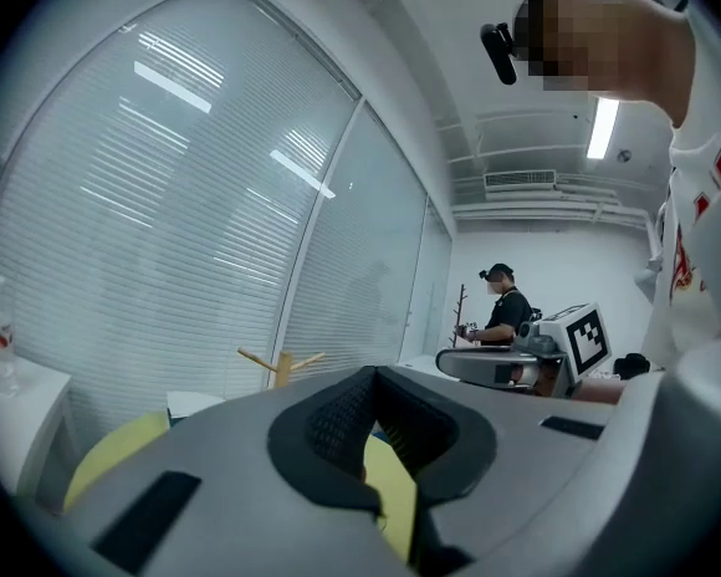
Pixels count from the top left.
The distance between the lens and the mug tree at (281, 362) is 27 cm.
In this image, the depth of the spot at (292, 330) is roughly 75 cm.
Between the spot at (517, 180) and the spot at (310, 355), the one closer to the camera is the spot at (310, 355).
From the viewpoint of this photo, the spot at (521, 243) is 206 cm away.
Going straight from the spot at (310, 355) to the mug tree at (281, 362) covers 60 cm.
